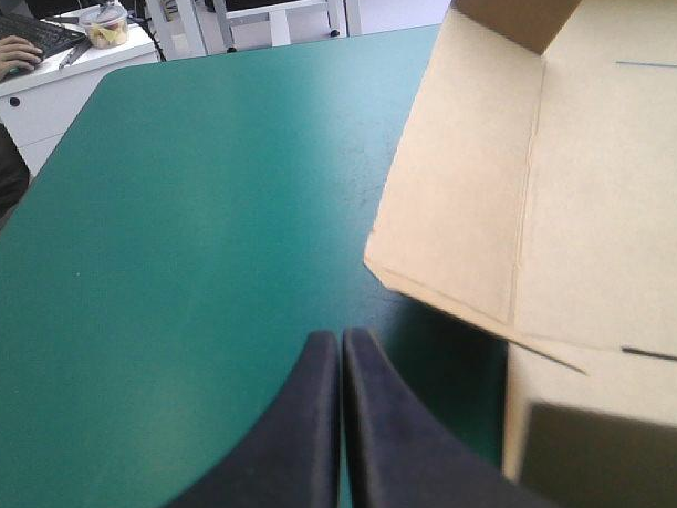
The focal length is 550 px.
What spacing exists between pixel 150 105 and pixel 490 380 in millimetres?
469

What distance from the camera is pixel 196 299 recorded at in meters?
0.377

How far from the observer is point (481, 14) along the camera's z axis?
31.8cm

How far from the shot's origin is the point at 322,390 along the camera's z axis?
9.1cm

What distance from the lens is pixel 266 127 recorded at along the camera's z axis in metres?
0.536

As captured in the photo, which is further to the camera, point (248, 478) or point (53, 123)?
point (53, 123)

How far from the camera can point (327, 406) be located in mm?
87

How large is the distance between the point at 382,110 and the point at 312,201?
153mm

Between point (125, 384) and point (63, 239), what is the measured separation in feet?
0.553

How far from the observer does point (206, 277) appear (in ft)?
1.287

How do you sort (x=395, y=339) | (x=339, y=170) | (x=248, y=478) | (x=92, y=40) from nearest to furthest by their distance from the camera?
(x=248, y=478)
(x=395, y=339)
(x=339, y=170)
(x=92, y=40)

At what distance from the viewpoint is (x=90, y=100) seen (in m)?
0.620

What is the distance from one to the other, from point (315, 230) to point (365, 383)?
32.7 cm

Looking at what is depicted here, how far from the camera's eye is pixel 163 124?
56.4 centimetres

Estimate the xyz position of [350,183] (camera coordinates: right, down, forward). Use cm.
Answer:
(1.0, -6.0, 45.5)

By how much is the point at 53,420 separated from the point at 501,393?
9.94 inches

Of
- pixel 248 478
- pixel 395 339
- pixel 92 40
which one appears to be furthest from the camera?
pixel 92 40

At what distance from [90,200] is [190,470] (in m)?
0.282

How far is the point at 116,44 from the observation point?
130.7 centimetres

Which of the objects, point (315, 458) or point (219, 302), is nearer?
point (315, 458)

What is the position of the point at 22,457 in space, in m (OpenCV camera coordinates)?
(-0.172, 0.111, 0.305)

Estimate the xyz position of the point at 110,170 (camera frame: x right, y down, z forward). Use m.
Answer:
(-0.213, -0.078, 0.508)

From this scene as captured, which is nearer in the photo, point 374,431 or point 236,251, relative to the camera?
point 374,431
